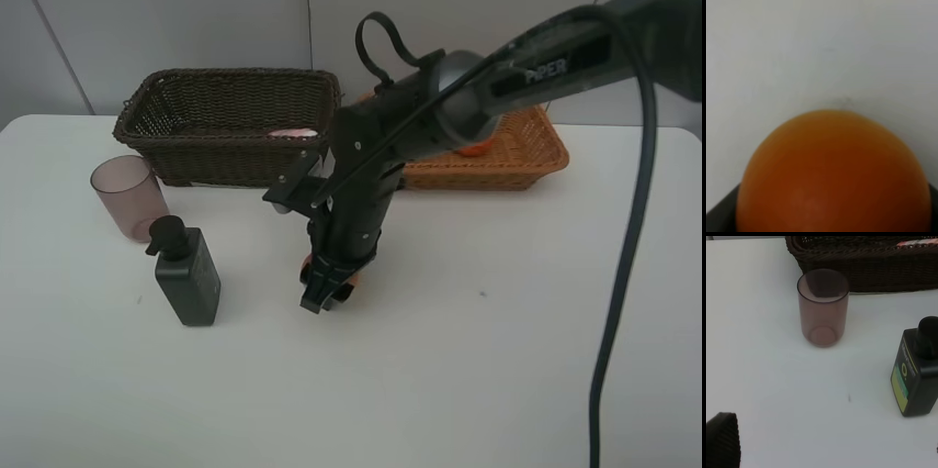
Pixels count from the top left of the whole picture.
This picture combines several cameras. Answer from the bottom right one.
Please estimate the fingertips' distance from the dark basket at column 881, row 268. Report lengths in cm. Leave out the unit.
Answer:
40.5
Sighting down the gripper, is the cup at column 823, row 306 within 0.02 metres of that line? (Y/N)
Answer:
N.
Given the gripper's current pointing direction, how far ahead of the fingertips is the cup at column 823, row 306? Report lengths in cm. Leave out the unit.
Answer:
28.5
